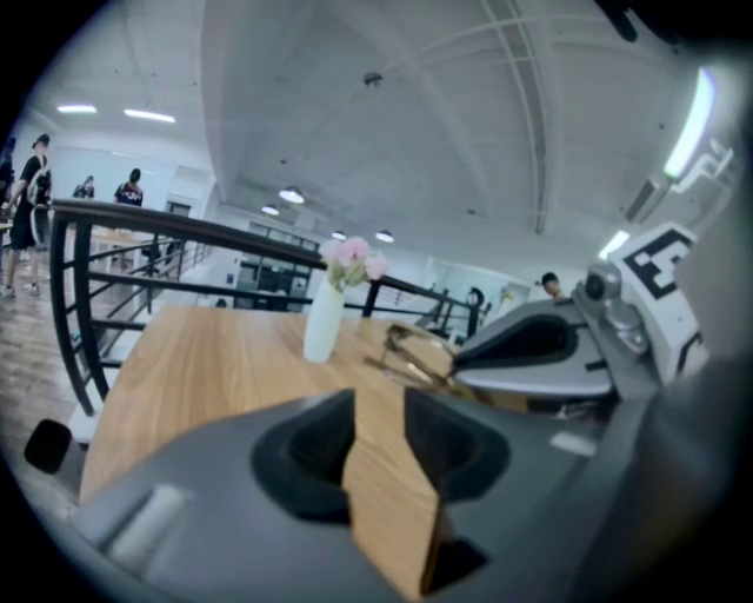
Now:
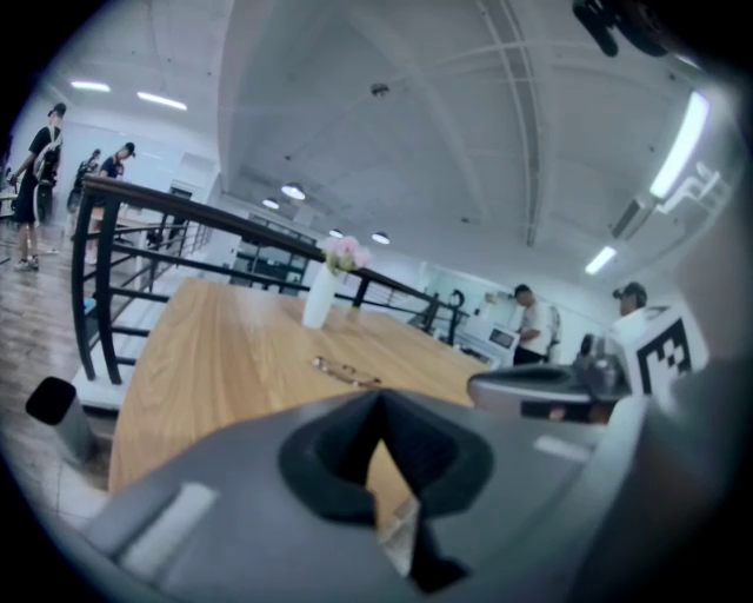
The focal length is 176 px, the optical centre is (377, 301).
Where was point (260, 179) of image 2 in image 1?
[258, 186]
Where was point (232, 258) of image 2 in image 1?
[236, 268]
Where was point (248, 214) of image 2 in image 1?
[248, 223]
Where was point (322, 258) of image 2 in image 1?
[324, 267]
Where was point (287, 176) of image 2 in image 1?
[284, 180]
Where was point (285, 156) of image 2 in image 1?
[280, 160]
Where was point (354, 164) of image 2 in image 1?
[352, 162]
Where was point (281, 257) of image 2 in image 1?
[284, 264]
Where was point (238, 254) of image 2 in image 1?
[242, 264]
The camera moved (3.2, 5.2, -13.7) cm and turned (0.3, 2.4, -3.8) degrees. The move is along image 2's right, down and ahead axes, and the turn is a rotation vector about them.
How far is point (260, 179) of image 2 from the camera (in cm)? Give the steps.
In image 1: (258, 186)
Lens distortion: too large to triangulate
Depth by eye ≈ 424.5 cm
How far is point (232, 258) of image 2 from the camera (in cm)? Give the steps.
In image 1: (236, 268)
Lens distortion: too large to triangulate
Depth by eye ≈ 474.7 cm
